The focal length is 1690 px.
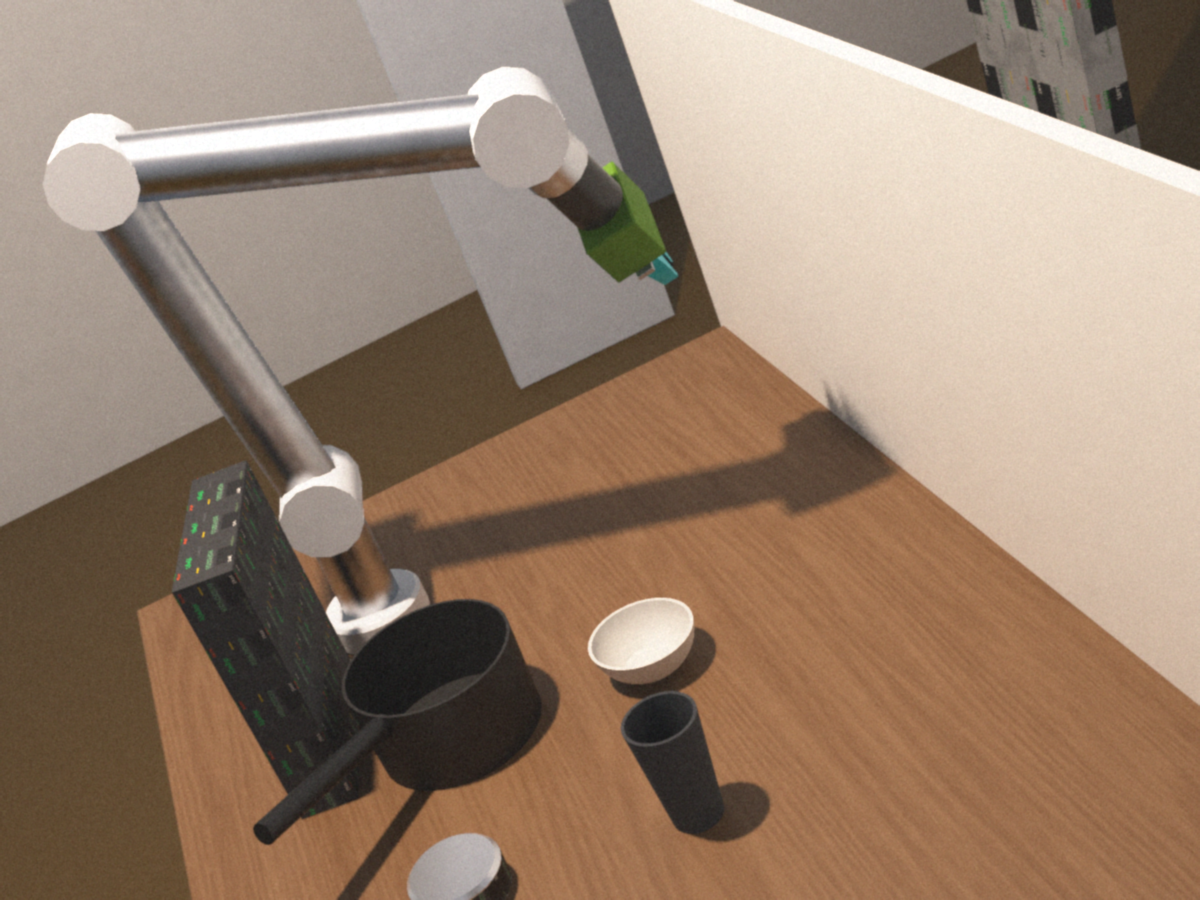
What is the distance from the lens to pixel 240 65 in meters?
3.863

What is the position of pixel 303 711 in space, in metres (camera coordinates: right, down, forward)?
(-0.272, 0.240, 1.554)

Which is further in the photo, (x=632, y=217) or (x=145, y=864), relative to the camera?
(x=145, y=864)

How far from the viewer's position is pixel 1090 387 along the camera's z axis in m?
1.264

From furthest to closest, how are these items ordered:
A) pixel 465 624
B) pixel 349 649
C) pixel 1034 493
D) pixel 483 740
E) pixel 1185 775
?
pixel 349 649 → pixel 465 624 → pixel 483 740 → pixel 1034 493 → pixel 1185 775

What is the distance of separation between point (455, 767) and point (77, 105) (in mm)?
2648

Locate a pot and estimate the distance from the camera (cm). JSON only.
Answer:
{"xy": [418, 680], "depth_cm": 170.0}

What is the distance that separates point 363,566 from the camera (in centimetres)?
179.0

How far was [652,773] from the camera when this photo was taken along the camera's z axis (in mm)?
1380

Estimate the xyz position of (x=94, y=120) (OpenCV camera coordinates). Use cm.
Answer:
(-47.5, -31.0, 159.2)

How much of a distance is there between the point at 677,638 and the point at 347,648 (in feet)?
1.286

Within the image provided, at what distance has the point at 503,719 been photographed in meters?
1.567

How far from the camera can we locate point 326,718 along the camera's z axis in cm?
160.1

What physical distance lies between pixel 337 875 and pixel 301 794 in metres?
0.118

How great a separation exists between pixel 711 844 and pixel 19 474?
118.23 inches

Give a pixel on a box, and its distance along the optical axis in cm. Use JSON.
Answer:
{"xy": [264, 629], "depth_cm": 150.8}

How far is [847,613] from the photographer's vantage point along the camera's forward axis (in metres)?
1.596

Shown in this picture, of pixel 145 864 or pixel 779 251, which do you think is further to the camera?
pixel 145 864

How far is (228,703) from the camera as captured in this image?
5.996 feet
